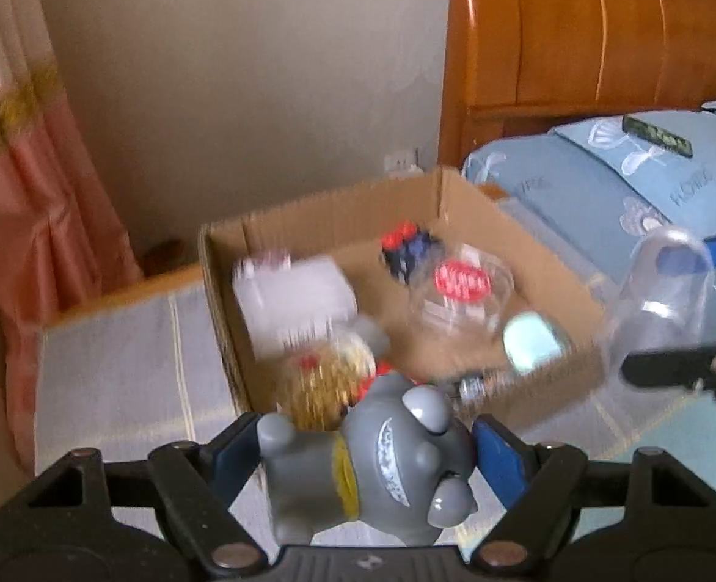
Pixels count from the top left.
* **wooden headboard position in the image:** (607, 26)
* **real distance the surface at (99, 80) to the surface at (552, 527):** 35 inches
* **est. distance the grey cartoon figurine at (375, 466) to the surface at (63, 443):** 12 inches
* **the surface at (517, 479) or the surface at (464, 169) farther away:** The surface at (464, 169)
